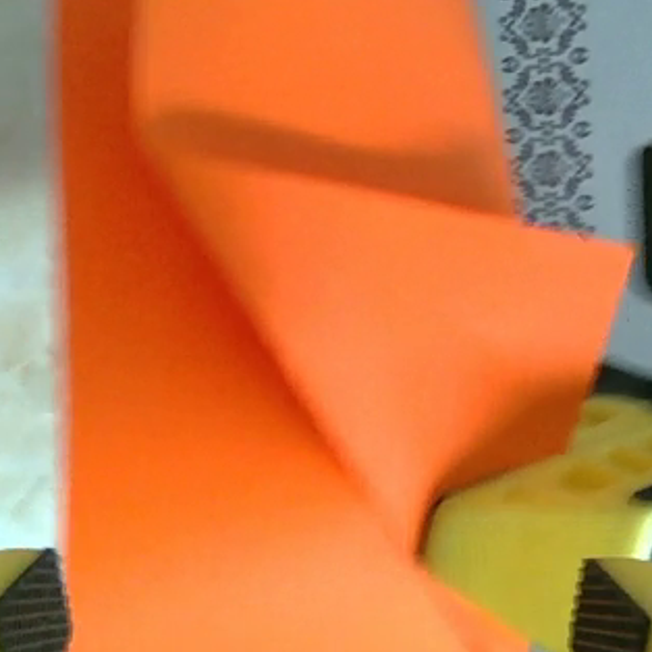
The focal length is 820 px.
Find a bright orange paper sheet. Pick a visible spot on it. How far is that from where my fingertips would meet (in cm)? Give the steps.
Where the fingertips would meet: pixel (321, 593), depth ≈ 9.4 cm
Bright orange paper sheet: pixel (320, 329), depth ≈ 13.3 cm
Ahead = object depth - fingertip depth = 13.3 - 9.4 = 3.9 cm
Right of the fingertips ≈ 0.0 cm
Down from the fingertips ≈ -2.9 cm
Straight-line distance = √(ahead² + right² + down²) = √(3.9² + 0.0² + (-2.9)²) = 4.9 cm
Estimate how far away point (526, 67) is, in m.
0.676
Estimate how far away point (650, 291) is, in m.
0.203
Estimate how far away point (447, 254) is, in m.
0.141
